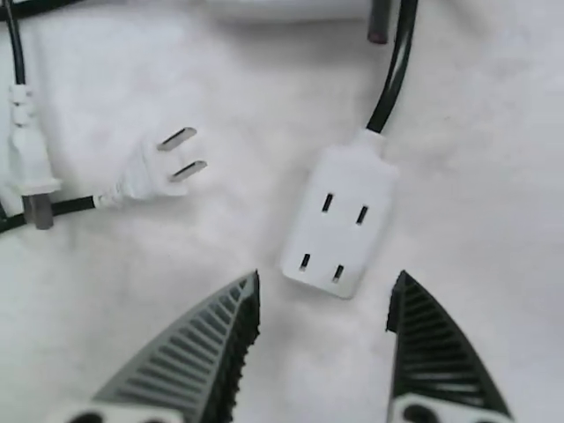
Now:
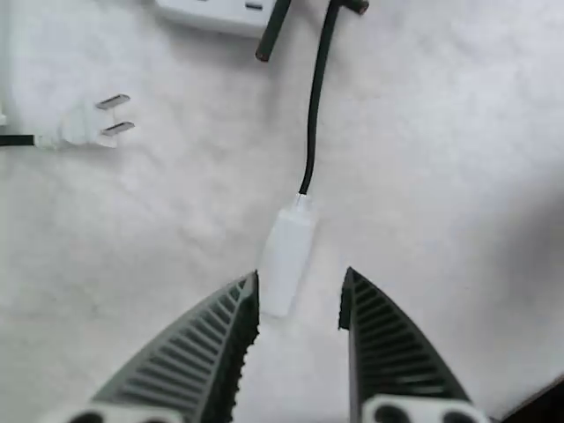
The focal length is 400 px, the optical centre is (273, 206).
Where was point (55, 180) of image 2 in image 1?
[122, 244]
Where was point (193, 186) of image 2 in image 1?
[285, 226]
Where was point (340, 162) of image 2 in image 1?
[481, 163]
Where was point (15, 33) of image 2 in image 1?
[54, 81]
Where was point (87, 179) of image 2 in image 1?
[158, 237]
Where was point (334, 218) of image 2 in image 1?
[481, 239]
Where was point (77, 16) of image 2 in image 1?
[120, 44]
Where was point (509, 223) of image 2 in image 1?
out of view
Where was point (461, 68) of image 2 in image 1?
out of view
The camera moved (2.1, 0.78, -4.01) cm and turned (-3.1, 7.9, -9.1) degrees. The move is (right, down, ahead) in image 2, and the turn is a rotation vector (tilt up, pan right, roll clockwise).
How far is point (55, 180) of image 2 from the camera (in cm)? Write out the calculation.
Match in image 1: (122, 244)
Lens distortion: small
Corrected for the turn = (122, 244) rotated by (3.1, -7.9, 9.1) degrees = (53, 194)
Shift in y = 194 − 180 = 14 px
Pixels from centre = 194 − 206 = -12 px
Depth = (focal length × move down − pixels from centre × move ahead) ÷ shift = (400 × 0.78 − (-12) × (-4.01)) ÷ 14 = (312 − 48.12) ÷ 14 = 263.88 ÷ 14 = 18.8 cm
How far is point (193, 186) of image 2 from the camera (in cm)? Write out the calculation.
Match in image 1: (285, 226)
Lens distortion: small
Corrected for the turn = (285, 226) rotated by (3.1, -7.9, 9.1) degrees = (228, 202)
Shift in x = 228 − 193 = 35 px
Pixels from centre = 228 − 273 = -45 px
Depth = (focal length × move right − pixels from centre × move ahead) ÷ shift = (400 × 2.1 − (-45) × (-4.01)) ÷ 35 = (840 − 180.45) ÷ 35 = 659.55 ÷ 35 = 18.8 cm
